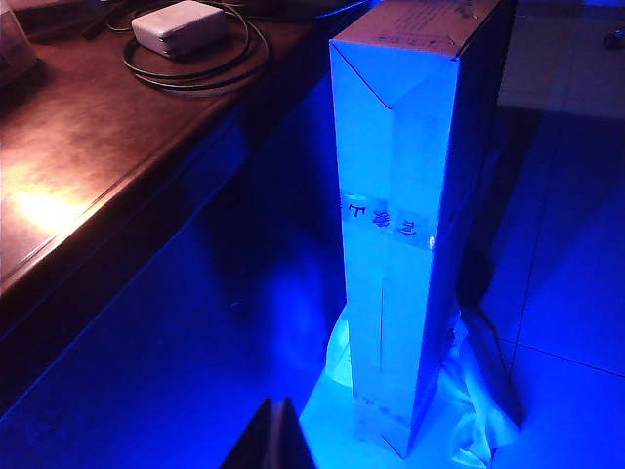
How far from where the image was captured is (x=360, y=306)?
0.61m

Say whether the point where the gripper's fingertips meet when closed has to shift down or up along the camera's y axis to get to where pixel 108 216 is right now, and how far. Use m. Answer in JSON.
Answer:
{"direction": "up", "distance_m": 0.048}

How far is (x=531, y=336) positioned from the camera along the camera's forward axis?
1.05 meters

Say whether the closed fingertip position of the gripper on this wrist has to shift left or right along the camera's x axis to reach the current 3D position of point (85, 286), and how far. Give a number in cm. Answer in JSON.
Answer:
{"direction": "left", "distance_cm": 14.1}

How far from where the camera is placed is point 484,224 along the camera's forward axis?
1.35m

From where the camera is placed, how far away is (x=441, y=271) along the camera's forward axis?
0.55 m

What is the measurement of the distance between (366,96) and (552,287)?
979 millimetres

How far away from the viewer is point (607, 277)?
3.808ft

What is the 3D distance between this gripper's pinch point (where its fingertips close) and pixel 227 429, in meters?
0.63

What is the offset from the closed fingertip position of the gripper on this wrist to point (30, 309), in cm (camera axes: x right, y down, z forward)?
(-15.6, 0.7, 16.1)

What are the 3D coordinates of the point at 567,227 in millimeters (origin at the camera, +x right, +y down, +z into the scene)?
(733, -17, 1310)

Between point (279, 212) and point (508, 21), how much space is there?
0.37 m

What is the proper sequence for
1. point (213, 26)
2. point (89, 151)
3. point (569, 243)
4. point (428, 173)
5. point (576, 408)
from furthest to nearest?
point (569, 243) > point (576, 408) > point (213, 26) > point (428, 173) > point (89, 151)

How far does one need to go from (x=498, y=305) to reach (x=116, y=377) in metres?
0.96

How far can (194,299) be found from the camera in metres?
0.51

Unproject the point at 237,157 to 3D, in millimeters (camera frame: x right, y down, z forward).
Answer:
(-74, -69, 408)

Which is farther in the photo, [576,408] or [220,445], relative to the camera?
[576,408]

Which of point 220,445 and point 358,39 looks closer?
point 358,39

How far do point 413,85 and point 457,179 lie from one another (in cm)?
13.4

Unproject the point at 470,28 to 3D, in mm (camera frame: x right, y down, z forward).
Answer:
(125, -167, 366)

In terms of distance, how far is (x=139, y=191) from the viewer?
31.5 cm

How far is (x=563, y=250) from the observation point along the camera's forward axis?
1.24 metres

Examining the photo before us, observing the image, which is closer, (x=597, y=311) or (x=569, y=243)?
(x=597, y=311)

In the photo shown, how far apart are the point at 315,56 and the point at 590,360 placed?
927mm

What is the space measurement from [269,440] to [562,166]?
168.6 cm

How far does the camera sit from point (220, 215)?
1.677 feet

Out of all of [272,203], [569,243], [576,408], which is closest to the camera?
[272,203]
